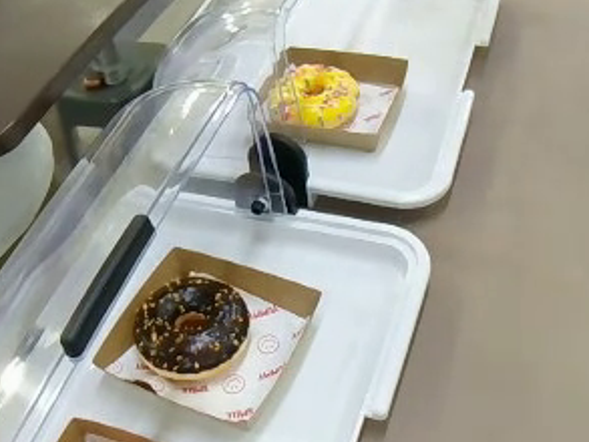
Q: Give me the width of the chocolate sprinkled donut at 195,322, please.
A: 89 millimetres
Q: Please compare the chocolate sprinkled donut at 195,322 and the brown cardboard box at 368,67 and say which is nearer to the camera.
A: the chocolate sprinkled donut
